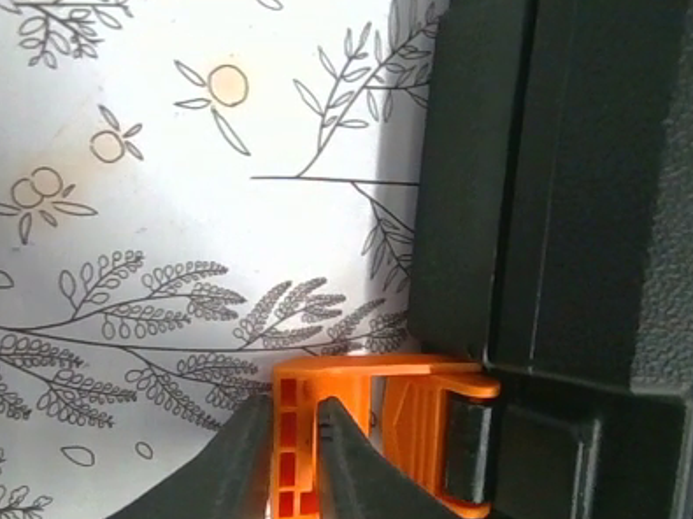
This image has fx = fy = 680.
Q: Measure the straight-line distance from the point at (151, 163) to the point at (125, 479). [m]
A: approximately 0.06 m
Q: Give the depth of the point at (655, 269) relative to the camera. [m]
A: approximately 0.12 m
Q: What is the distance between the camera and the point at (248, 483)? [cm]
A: approximately 10 cm
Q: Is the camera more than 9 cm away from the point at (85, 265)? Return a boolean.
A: true
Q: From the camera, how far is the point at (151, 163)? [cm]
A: approximately 13 cm
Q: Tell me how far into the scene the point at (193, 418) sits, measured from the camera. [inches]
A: approximately 5 in
